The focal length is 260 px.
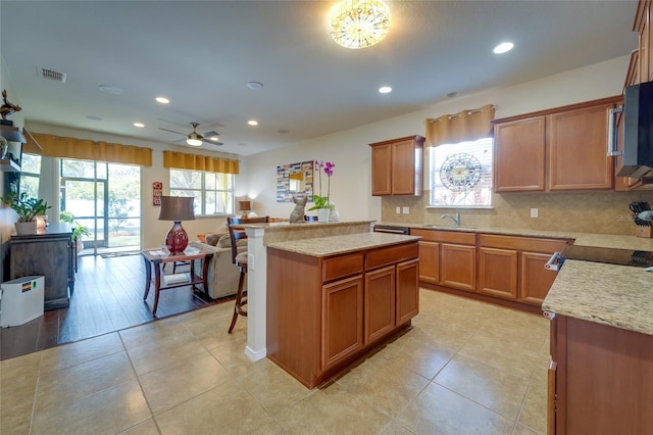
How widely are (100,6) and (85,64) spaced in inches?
51.4

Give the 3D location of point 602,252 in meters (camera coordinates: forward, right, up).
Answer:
(1.78, 1.87, -0.24)

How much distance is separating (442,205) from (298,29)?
315cm

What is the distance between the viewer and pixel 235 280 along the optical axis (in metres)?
3.55

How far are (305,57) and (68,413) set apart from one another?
3461mm

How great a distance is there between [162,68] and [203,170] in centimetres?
463

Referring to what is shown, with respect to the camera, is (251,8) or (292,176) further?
(292,176)

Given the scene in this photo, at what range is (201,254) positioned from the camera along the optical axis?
3.15m

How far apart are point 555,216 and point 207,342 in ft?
13.7

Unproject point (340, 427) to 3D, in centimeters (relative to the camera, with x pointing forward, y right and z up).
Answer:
(147, 8, -117)

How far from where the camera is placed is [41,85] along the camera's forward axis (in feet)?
11.7

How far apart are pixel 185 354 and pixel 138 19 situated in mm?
2909

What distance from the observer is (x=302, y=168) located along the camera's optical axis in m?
6.57

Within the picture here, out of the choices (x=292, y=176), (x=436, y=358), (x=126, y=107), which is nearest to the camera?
(x=436, y=358)

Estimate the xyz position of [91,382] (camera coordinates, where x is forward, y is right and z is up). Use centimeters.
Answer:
(181, -162, -114)

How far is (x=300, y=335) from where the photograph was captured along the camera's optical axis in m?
1.85

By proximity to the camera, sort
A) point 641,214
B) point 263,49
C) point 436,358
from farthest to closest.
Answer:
point 263,49
point 436,358
point 641,214

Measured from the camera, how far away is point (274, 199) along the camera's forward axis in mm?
7512

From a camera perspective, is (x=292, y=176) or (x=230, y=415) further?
(x=292, y=176)

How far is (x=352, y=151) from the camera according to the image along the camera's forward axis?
17.9ft

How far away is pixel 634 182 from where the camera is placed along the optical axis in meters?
2.24

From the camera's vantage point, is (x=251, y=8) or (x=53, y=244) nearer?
(x=251, y=8)

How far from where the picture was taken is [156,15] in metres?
2.26
